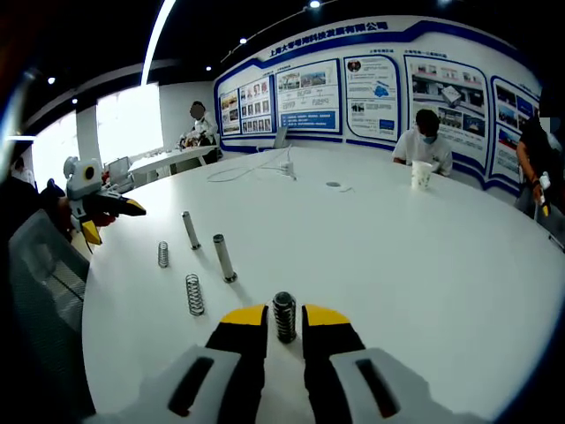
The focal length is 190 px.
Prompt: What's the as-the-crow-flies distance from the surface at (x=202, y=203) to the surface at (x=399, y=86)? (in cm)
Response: 217.8

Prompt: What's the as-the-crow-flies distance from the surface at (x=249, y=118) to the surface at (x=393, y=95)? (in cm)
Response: 275.7

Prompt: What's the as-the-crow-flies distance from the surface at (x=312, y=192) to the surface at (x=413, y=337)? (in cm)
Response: 37.5

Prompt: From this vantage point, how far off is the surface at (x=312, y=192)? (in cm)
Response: 44.1

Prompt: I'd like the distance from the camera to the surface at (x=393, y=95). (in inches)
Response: 56.6

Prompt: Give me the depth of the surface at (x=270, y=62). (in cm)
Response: 233.5

